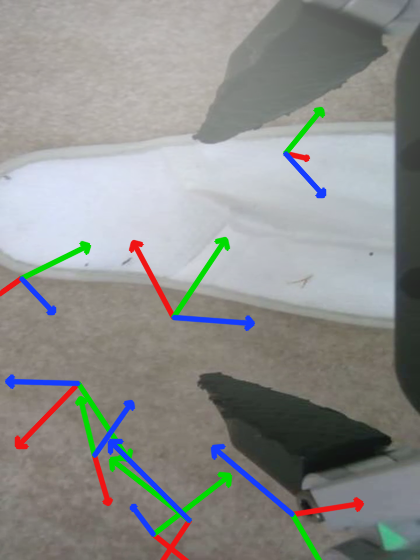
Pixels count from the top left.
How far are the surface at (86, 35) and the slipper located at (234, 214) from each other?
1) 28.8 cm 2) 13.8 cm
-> 2
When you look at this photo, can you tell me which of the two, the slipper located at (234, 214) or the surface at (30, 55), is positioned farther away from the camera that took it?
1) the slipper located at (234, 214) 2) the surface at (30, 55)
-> 2
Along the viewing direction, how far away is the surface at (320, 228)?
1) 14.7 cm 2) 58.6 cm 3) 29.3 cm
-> 1
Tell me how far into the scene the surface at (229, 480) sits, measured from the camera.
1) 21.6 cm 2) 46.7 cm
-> 1
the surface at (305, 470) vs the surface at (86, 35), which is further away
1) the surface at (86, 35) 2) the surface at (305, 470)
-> 1
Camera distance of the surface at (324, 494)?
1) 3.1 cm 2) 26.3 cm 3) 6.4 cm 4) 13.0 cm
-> 3
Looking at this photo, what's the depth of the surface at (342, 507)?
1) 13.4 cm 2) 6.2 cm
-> 2
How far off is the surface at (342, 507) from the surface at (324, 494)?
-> 0.3 cm
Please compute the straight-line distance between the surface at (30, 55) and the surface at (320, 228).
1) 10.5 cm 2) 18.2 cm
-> 2
